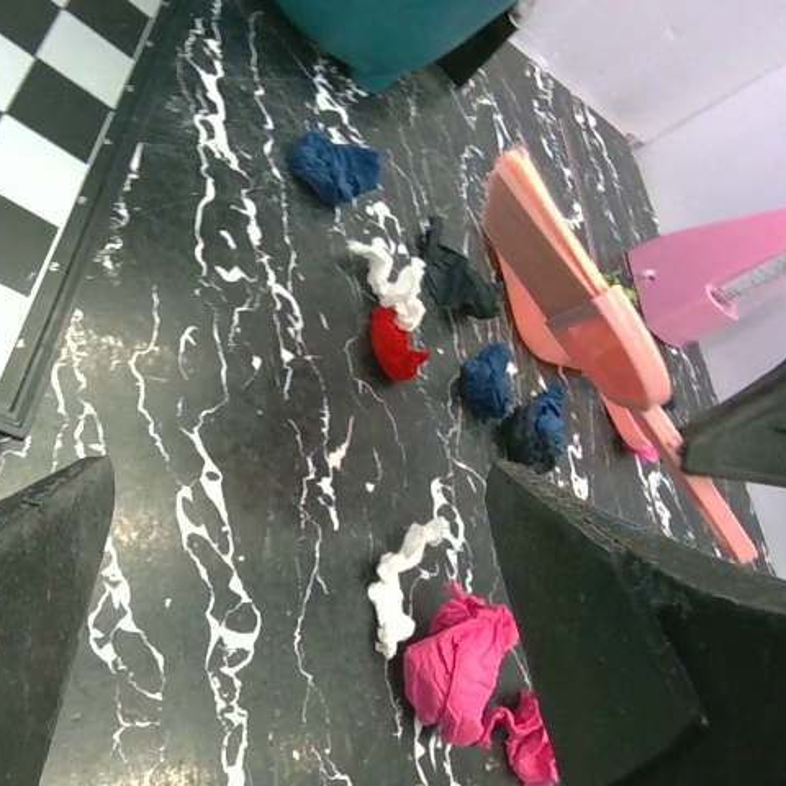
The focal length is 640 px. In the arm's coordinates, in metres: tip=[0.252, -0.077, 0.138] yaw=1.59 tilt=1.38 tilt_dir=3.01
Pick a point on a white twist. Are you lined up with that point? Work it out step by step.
White twist: pixel (392, 613)
Going straight down, the gripper lands at: (85, 560)
Error right in the picture ≈ 0.154 m
Error up in the picture ≈ -0.005 m
Picture right, in the arm's axes = (cos(yaw), sin(yaw)) = (cos(1.59), sin(1.59)) = (-0.019, 1.000)
Picture up, in the arm's axes = (-sin(yaw), cos(yaw)) = (-1.000, -0.019)
Move = error right * picture right + error up * picture up = 0.154 * (-0.019, 1.000) + (-0.005) * (-1.000, -0.019) = (0.002, 0.154) m
New position = tip + move = (0.252, -0.077) + (0.002, 0.154) = (0.254, 0.077) m
Length of the move = sqrt(0.002^2 + 0.154^2) = 0.154 m
Lined up (within 0.02 m)? 0.154 >= 0.02, so no
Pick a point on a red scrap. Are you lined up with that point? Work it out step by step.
Red scrap: pixel (397, 347)
Going straight down, the gripper lands at: (85, 560)
Error right in the picture ≈ 0.155 m
Error up in the picture ≈ 0.140 m
Picture right, in the arm's axes = (cos(yaw), sin(yaw)) = (cos(1.59), sin(1.59)) = (-0.019, 1.000)
Picture up, in the arm's axes = (-sin(yaw), cos(yaw)) = (-1.000, -0.019)
Move = error right * picture right + error up * picture up = 0.155 * (-0.019, 1.000) + 0.140 * (-1.000, -0.019) = (-0.143, 0.152) m
New position = tip + move = (0.252, -0.077) + (-0.143, 0.152) = (0.109, 0.075) m
Length of the move = sqrt((-0.143)^2 + 0.152^2) = 0.209 m
Lined up (within 0.02 m)? 0.209 >= 0.02, so no
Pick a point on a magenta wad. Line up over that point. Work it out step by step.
Magenta wad: pixel (459, 664)
Going straight down, the gripper lands at: (85, 560)
Error right in the picture ≈ 0.172 m
Error up in the picture ≈ -0.029 m
Picture right, in the arm's axes = (cos(yaw), sin(yaw)) = (cos(1.59), sin(1.59)) = (-0.019, 1.000)
Picture up, in the arm's axes = (-sin(yaw), cos(yaw)) = (-1.000, -0.019)
Move = error right * picture right + error up * picture up = 0.172 * (-0.019, 1.000) + (-0.029) * (-1.000, -0.019) = (0.026, 0.173) m
New position = tip + move = (0.252, -0.077) + (0.026, 0.173) = (0.278, 0.096) m
Length of the move = sqrt(0.026^2 + 0.173^2) = 0.175 m
Lined up already (within 0.02 m)? 0.175 >= 0.02, so no
